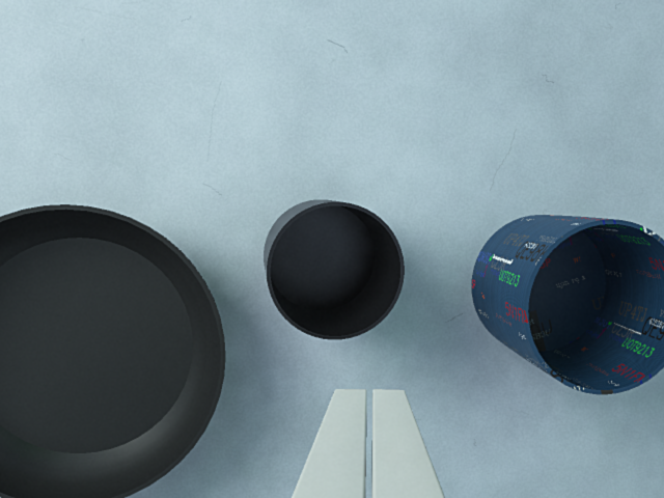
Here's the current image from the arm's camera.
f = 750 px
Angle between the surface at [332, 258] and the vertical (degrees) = 90
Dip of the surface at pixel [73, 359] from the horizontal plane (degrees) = 0
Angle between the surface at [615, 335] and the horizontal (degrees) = 89
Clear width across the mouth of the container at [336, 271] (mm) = 37
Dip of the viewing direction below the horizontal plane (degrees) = 82
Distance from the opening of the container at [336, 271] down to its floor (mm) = 42
